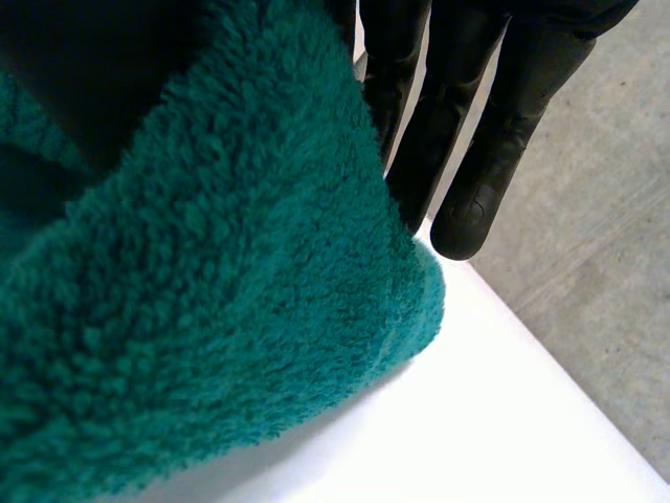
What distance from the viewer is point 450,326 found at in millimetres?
319

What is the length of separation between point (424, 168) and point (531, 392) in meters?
0.28

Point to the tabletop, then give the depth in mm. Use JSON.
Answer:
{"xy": [470, 439], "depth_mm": 206}

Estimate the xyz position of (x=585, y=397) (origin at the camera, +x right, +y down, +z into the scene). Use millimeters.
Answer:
(314, 184, 504)

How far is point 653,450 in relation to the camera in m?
0.47

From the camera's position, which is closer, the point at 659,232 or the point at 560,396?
the point at 560,396

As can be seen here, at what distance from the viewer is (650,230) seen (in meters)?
0.51

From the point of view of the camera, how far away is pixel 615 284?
0.52m

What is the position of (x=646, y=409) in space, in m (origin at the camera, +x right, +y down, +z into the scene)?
(0.373, 0.191, 0.484)

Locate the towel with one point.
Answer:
[210,314]

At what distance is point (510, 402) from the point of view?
11.19 inches

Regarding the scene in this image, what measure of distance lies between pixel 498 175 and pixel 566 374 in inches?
20.33

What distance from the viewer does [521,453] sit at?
235 millimetres

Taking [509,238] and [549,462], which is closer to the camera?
[549,462]

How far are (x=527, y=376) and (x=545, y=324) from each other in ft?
0.75

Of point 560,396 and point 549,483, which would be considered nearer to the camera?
point 549,483

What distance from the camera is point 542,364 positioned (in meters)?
0.47

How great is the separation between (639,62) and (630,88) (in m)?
0.04

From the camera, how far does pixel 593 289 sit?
1.763 ft
